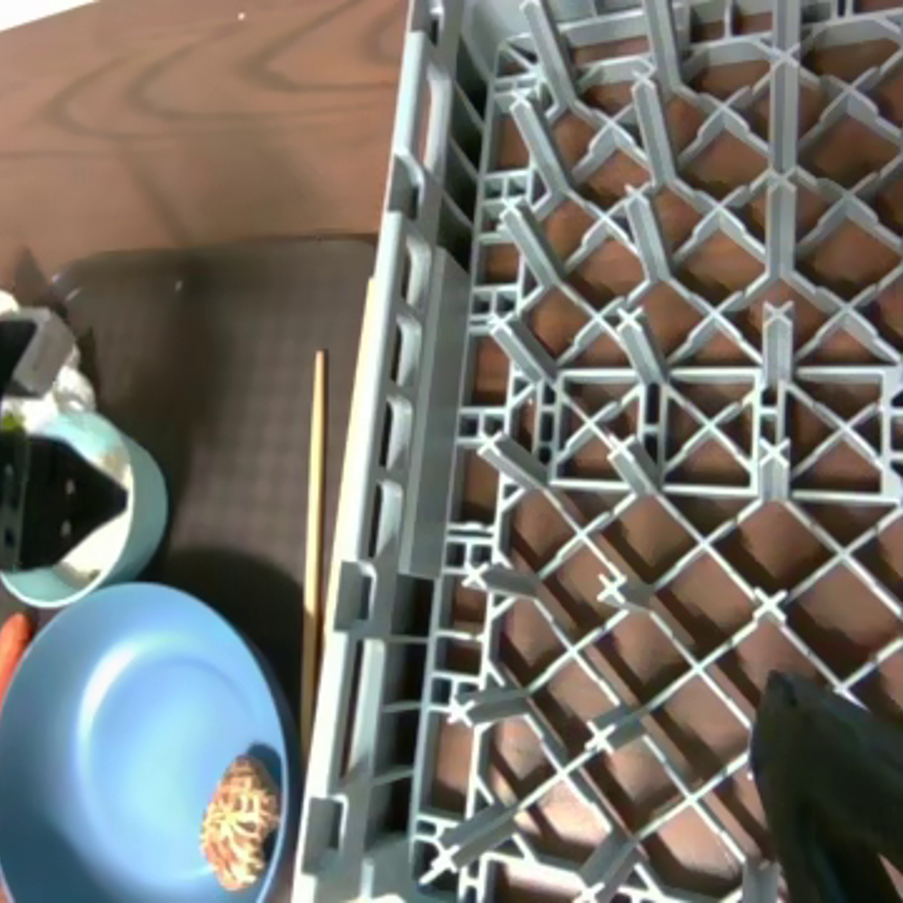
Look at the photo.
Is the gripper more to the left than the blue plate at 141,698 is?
nope
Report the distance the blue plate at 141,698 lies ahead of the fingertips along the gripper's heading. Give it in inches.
12.1 in along the approach axis.
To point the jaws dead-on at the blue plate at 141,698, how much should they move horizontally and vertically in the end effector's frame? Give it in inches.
Shift 5.4 in left and 10.5 in down.
